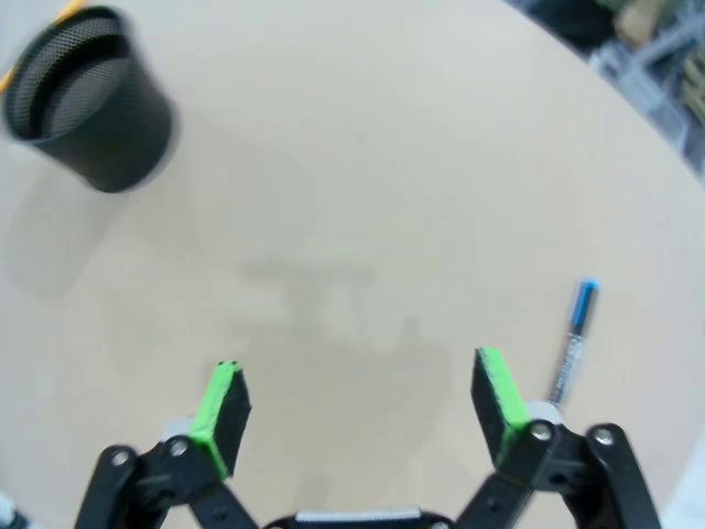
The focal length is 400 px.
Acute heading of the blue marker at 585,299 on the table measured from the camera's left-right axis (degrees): 74
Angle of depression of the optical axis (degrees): 80
